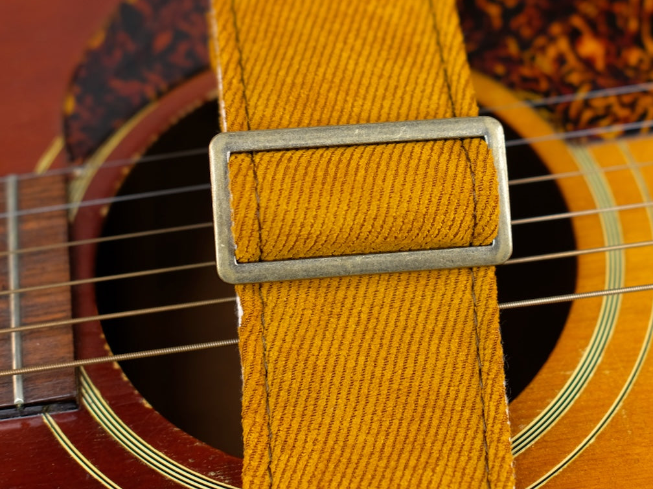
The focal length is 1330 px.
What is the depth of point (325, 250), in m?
0.257
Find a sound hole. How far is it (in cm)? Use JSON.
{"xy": [219, 370], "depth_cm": 27.8}
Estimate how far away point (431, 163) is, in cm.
25.9
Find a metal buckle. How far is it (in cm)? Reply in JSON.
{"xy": [357, 140], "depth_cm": 25.9}
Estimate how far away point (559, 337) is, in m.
0.274
